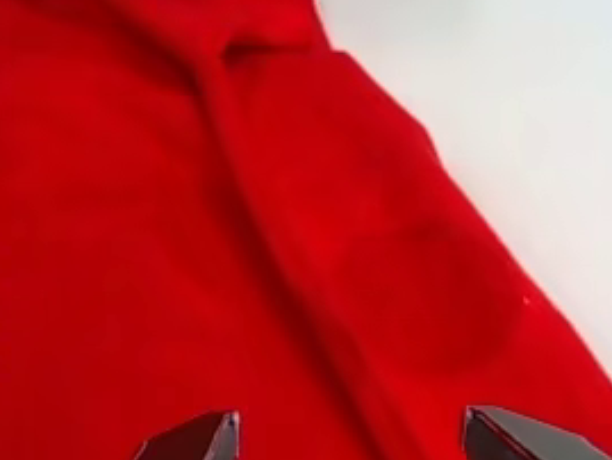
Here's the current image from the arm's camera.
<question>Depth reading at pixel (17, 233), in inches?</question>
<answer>The camera is 8.9 inches from pixel (17, 233).</answer>
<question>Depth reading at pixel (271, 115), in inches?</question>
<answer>The camera is 10.3 inches from pixel (271, 115).</answer>
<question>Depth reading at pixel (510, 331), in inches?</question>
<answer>The camera is 8.0 inches from pixel (510, 331).</answer>
